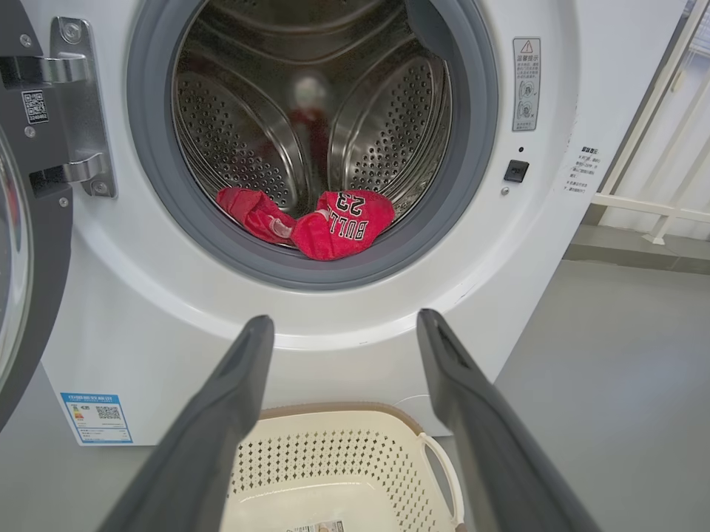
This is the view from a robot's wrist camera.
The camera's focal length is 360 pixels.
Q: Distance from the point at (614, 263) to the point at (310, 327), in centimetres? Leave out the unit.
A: 131.6
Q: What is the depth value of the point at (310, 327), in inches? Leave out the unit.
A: 17.0
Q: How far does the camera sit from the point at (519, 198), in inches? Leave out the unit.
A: 15.0
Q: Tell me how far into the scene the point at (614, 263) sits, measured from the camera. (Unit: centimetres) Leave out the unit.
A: 128.9
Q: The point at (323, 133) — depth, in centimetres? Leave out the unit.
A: 59.3
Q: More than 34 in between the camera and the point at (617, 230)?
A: Yep.
